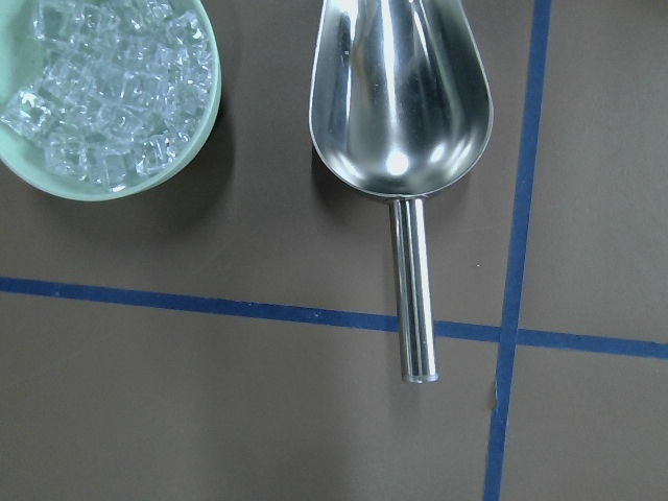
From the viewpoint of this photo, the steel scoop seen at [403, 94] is 27.2 centimetres away.
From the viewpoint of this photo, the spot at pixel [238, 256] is 30.5 centimetres away.
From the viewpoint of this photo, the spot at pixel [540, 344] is 29.4 centimetres away.
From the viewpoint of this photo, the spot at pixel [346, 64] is 27.4 centimetres away.
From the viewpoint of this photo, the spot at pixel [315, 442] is 30.4 centimetres away.
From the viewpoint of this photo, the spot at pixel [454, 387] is 29.8 centimetres away.
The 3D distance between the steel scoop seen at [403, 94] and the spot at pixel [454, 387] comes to 17.8 centimetres.
